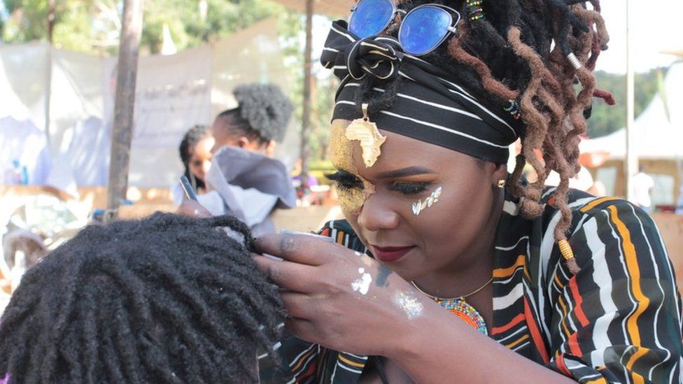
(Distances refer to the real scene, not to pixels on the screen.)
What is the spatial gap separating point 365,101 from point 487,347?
623 millimetres

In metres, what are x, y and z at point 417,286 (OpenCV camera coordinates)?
(0.19, 0.24, 1.65)

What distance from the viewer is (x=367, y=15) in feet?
5.07

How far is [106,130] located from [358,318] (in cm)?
748

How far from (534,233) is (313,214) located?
7.87ft

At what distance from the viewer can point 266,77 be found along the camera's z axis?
7328 millimetres

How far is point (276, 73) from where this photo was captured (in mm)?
7332

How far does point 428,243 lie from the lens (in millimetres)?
1457

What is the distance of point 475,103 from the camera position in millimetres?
1441

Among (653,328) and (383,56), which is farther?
(383,56)

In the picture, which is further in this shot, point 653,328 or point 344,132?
point 344,132

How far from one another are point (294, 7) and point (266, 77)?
0.84m

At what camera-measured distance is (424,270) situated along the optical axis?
1.49 meters

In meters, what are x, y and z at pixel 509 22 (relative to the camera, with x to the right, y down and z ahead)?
(0.37, -0.38, 1.45)

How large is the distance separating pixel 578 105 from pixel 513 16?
255 millimetres

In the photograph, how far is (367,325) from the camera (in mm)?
1026

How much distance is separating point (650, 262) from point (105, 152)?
7.61 metres

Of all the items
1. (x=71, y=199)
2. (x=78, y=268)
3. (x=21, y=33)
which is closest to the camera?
(x=78, y=268)

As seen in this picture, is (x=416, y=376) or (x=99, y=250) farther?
(x=416, y=376)

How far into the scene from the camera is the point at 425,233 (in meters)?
1.44

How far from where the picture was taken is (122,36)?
5.05 m

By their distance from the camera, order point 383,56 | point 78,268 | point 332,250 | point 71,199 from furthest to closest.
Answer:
point 71,199 > point 383,56 > point 332,250 > point 78,268

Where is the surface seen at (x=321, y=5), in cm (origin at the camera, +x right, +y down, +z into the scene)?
(-22, -203, 711)
